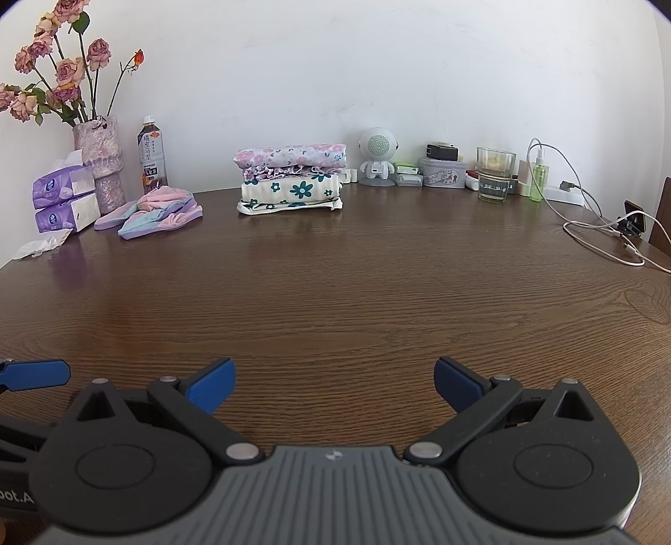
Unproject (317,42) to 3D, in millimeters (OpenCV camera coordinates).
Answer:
(-42, -555, 563)

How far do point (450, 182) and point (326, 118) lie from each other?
1.067 feet

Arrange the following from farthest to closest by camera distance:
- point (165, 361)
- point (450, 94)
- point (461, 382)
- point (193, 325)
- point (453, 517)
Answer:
1. point (450, 94)
2. point (193, 325)
3. point (165, 361)
4. point (461, 382)
5. point (453, 517)

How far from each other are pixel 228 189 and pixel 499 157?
0.614 metres

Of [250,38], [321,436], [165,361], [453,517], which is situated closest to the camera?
[453,517]

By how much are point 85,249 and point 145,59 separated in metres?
0.524

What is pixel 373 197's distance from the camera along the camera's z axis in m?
0.572

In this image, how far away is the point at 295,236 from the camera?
394 mm

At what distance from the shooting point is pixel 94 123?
1.605 feet

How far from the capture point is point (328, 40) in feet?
1.842

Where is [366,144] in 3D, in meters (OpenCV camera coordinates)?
(0.068, -0.302, 0.635)

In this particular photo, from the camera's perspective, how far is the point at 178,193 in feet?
1.817

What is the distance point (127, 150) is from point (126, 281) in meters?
0.568

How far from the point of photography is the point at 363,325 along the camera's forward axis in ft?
0.753

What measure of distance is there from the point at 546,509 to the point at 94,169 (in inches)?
32.84

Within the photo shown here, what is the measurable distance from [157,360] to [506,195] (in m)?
0.671

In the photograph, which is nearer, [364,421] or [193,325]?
[364,421]

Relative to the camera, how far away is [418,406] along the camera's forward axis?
16.2 cm

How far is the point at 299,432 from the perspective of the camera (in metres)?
0.149

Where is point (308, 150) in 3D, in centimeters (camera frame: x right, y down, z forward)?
(-4.3, -20.8, 46.1)

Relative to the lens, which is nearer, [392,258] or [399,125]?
[392,258]

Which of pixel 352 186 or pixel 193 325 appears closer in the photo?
pixel 193 325

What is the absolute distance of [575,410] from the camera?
0.061 metres
